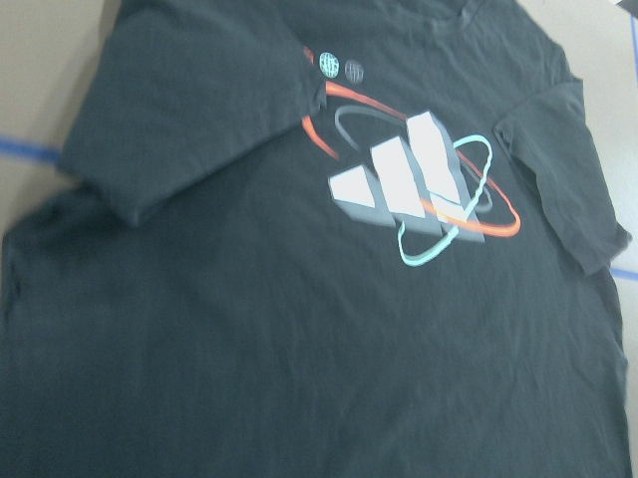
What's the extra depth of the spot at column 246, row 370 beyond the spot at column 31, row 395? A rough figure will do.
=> 6 centimeters.
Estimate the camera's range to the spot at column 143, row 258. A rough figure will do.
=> 27 centimeters.
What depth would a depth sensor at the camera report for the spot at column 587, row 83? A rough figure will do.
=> 57 centimeters.
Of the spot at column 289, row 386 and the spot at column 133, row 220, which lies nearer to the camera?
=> The spot at column 133, row 220.
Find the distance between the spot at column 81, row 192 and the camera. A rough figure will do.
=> 26 centimeters.
